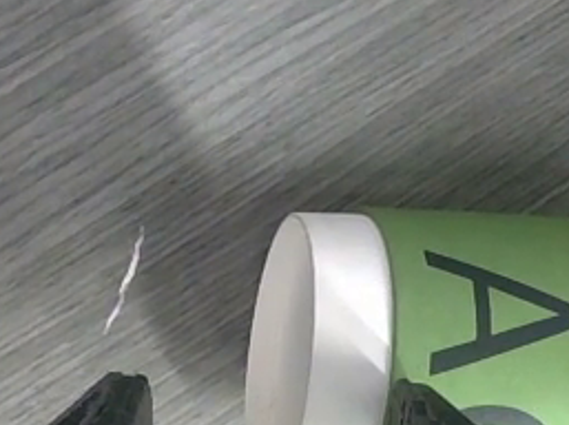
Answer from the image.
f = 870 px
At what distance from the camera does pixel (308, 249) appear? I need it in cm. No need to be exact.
16 centimetres.
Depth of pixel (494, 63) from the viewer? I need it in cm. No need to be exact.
21 centimetres.
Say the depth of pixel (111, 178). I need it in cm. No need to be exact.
19 centimetres.
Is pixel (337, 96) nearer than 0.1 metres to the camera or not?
No.
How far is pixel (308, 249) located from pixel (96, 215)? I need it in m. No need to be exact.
0.05 metres.
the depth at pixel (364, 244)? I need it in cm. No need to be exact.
16 centimetres.
